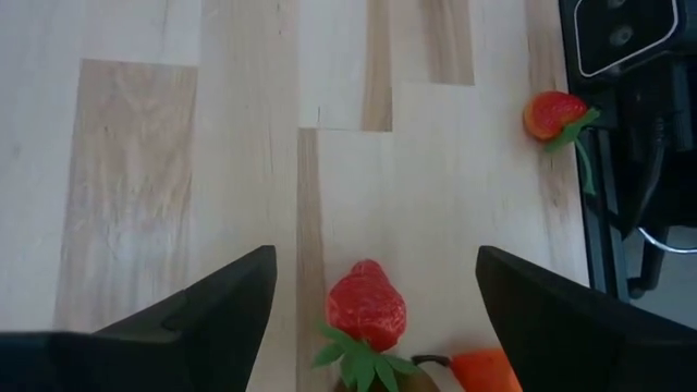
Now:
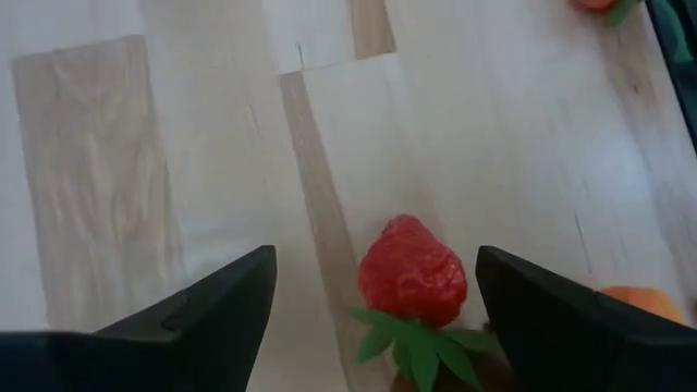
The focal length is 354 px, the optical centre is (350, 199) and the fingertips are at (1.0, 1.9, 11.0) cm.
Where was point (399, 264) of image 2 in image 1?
[360, 298]
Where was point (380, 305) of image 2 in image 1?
[340, 325]
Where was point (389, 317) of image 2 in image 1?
[344, 335]
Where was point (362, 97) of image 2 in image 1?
[359, 160]
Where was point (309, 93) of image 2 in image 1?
[319, 148]
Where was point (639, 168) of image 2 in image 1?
[547, 261]
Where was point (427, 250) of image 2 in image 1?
[383, 292]
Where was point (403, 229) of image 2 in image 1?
[368, 271]
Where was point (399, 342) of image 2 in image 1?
[347, 356]
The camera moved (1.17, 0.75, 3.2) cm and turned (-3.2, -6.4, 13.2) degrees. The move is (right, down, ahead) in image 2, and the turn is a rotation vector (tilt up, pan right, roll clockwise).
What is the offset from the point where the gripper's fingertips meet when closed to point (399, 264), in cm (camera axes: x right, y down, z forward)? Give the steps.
Same point in image 1: (360, 298)
Lens distortion: small
With the camera's turn undone = (360, 298) rotated by (3.2, 6.4, -13.2) degrees = (419, 269)
Shift in x = 419 - 399 = 20 px
Pixels from centre = 419 - 350 = 69 px
Depth = (focal length * move right - pixels from centre * move ahead) / shift = (354 * 1.17 - 69 * 3.2) / 20 = (414.18 - 220.8) / 20 = 193.38 / 20 = 9.7 cm
Right of the camera = (x - centre x) * depth / focal length = (399 - 350) * 9.7 / 354 = 1.3 cm
Down from the camera = (y - centre y) * depth / focal length = (264 - 199) * 9.7 / 354 = 1.8 cm
Offset = (right, down, depth) - fingertips = (1.3, 1.8, 9.7) - (1.0, 1.9, 11.0) = (0.3, -0.1, -1.3) cm
Between the fingers? yes
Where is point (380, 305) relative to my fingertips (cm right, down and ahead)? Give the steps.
Same point in image 1: (340, 325)
Lens distortion: small
With the camera's turn undone = (340, 325) rotated by (3.2, 6.4, -13.2) degrees = (406, 299)
Shift in x = 406 - 380 = 26 px
Pixels from centre = 406 - 350 = 56 px
Depth = (focal length * move right - pixels from centre * move ahead) / shift = (354 * 1.17 - 56 * 3.2) / 26 = (414.18 - 179.2) / 26 = 234.98 / 26 = 9.0 cm
Right of the camera = (x - centre x) * depth / focal length = (380 - 350) * 9.0 / 354 = 0.8 cm
Down from the camera = (y - centre y) * depth / focal length = (305 - 199) * 9.0 / 354 = 2.7 cm
Offset = (right, down, depth) - fingertips = (0.8, 2.7, 9.0) - (1.0, 1.9, 11.0) = (-0.2, 0.8, -2.0) cm
Between the fingers? yes
